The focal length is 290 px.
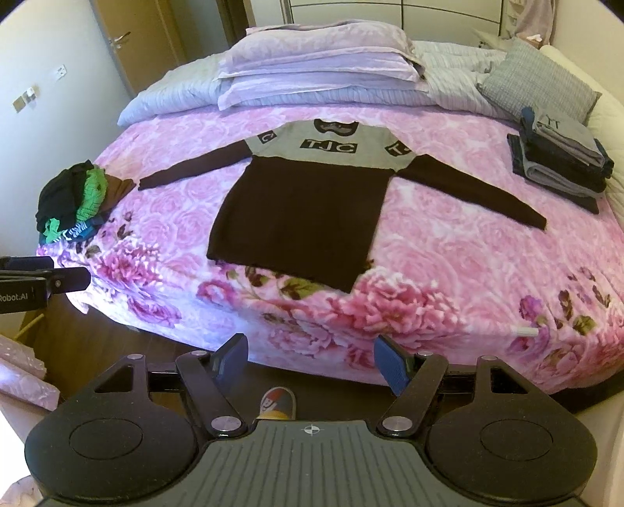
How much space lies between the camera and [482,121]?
33.22 inches

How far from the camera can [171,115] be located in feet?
3.777

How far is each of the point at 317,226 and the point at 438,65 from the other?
3.202 ft

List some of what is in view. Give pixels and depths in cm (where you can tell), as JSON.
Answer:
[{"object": "pink floral bedspread", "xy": [449, 273], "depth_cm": 51.8}, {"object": "long-sleeved sweater", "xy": [300, 218], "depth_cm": 64.0}, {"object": "slipper", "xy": [277, 404]}]

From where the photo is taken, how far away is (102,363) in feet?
3.527

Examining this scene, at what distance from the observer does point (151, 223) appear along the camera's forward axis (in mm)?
690

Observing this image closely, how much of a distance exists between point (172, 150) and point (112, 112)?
5.249ft

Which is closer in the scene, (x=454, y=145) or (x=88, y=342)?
(x=454, y=145)

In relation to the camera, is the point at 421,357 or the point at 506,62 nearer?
the point at 421,357

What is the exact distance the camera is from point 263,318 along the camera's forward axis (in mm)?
562

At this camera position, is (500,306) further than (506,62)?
No

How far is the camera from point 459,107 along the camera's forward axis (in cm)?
87.1

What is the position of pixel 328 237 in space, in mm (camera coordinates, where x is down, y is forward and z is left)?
(-54, 597, -50)

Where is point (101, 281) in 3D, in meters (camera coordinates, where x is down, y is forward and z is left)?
(0.053, 0.669, 0.578)

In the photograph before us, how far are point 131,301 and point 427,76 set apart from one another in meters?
1.277

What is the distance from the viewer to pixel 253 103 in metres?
1.036

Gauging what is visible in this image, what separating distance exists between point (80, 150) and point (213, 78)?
143.6 centimetres

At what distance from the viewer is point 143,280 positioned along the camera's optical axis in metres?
0.597
